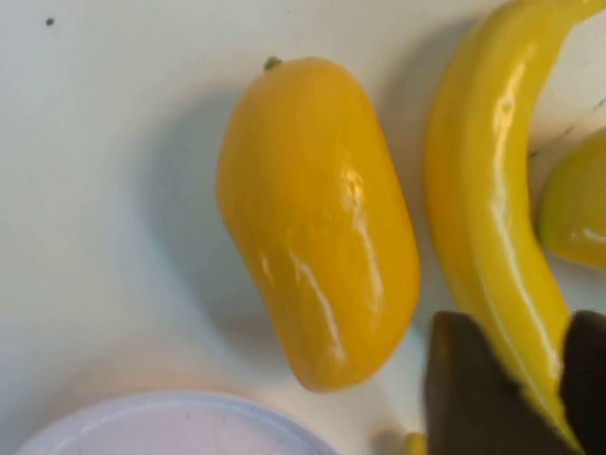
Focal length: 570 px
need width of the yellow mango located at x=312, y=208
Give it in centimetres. About 5.9 cm, judging by the image.
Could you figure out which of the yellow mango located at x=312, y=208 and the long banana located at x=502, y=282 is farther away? The long banana, it's more distant.
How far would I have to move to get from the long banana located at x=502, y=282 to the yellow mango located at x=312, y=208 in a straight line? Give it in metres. About 0.087 m apart.
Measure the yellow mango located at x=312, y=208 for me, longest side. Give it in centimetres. That's around 11.5 cm.
